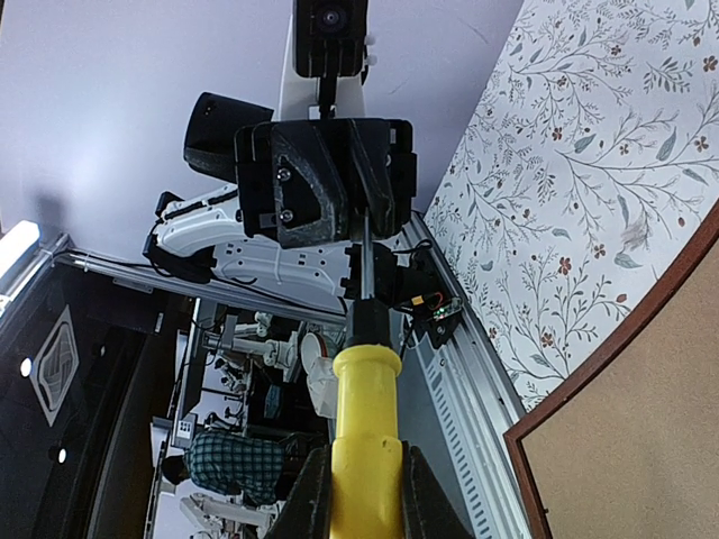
Depth-wise, pixel [469, 246] exceeds pixel [663, 173] by 11.3in.
The direct distance between the handle at [365, 417] and pixel [638, 492] works out to 10.6in.
Looking through the camera, the handle at [365, 417] is about 3.4in away.
Pixel [257, 322] appears at a camera distance of 54.4in.
The distance from the camera to pixel [152, 494] is 130.9in.
